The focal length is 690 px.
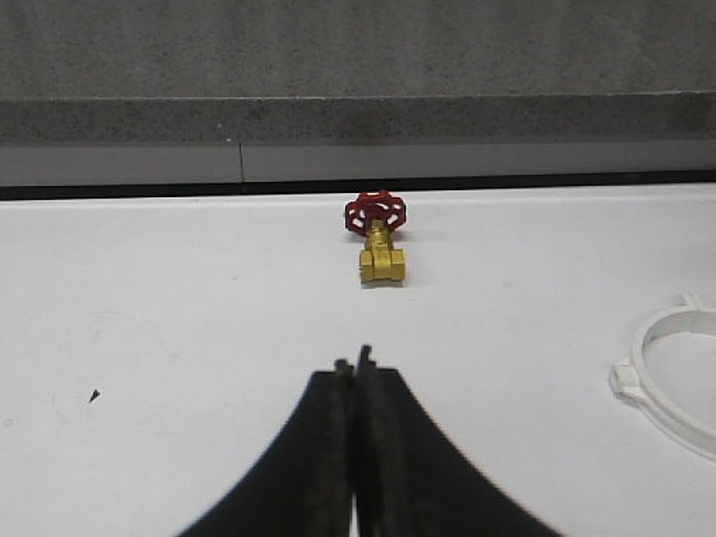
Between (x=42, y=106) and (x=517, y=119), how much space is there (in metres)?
0.390

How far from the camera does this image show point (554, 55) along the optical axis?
628mm

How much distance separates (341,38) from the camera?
66.2 centimetres

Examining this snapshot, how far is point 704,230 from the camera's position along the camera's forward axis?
59.2 cm

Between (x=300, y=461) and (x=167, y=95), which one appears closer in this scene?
(x=300, y=461)

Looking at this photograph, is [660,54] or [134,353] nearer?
[134,353]

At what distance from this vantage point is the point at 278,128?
0.582m

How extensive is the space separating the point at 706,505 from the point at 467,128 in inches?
13.16

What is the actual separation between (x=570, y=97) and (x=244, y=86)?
0.886 ft

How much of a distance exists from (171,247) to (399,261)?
19.2 centimetres

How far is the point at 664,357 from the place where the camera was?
0.479 m

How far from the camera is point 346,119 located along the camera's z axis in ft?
1.901

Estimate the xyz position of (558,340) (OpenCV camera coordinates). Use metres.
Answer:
(0.142, 0.051, 0.492)

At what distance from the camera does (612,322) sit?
1.662 ft

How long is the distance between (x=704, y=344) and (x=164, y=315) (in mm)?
384

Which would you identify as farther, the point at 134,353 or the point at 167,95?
the point at 167,95

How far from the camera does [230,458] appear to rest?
413 millimetres

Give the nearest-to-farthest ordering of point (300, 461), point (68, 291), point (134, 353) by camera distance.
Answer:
1. point (300, 461)
2. point (134, 353)
3. point (68, 291)

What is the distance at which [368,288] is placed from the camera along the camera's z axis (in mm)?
533

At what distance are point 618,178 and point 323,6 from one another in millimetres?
340

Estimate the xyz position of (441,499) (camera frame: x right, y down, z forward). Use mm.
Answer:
(10, 26, 79)

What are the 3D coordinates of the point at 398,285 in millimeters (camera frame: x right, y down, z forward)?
(31, 13, 536)

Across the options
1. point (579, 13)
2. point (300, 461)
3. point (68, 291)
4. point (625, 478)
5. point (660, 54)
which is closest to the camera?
point (300, 461)
